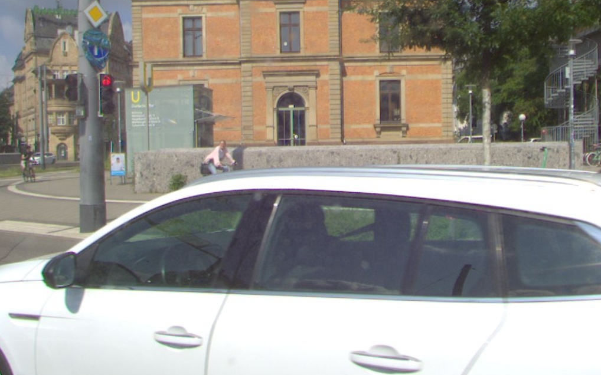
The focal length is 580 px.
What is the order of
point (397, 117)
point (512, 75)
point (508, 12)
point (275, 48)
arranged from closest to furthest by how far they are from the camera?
1. point (508, 12)
2. point (512, 75)
3. point (275, 48)
4. point (397, 117)

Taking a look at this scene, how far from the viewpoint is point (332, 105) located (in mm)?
35215

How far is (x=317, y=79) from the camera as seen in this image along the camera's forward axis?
115 ft

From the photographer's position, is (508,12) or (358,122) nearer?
(508,12)

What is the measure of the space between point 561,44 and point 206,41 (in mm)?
30663

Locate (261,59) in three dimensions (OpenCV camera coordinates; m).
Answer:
(-2.40, -7.54, 35.14)

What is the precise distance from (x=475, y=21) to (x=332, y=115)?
27.8 meters

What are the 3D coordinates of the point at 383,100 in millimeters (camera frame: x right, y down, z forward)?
(5927, -5978, 40955)

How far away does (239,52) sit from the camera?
36.1m

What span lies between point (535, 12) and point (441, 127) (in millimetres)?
28677

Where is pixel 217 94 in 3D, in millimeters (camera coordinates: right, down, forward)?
(-5193, -5651, 36342)

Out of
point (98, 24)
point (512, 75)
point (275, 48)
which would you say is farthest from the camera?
point (275, 48)

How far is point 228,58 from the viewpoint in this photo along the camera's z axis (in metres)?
36.1

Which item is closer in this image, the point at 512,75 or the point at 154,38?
the point at 512,75

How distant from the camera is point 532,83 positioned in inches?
2543

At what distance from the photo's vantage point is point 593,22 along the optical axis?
259 inches

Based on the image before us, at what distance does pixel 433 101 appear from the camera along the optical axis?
3567cm

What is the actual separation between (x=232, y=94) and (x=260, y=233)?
33.1 meters

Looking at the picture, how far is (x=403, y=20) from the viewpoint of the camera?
25.0ft

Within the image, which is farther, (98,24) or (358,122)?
(358,122)

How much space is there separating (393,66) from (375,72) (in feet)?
3.90

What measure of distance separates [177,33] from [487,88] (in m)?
31.5

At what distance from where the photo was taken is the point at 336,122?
116 feet
